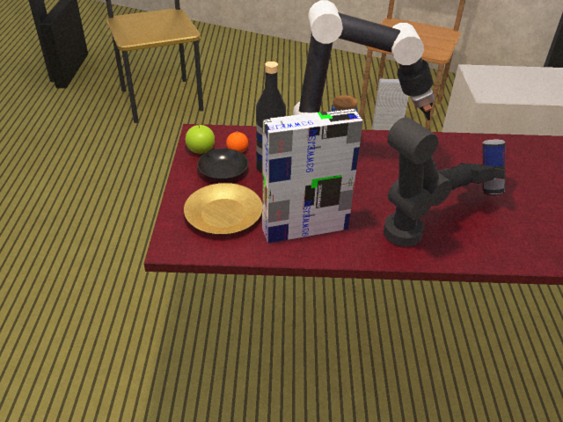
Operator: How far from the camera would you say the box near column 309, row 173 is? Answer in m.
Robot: about 1.22m
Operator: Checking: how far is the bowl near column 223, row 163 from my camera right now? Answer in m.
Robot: about 1.54m
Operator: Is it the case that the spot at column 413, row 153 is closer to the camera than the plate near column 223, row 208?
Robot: yes
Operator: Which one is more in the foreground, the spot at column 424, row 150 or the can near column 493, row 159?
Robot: the spot at column 424, row 150
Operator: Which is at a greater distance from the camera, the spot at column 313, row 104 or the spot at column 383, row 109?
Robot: the spot at column 383, row 109
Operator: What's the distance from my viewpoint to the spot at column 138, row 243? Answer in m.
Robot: about 2.47m
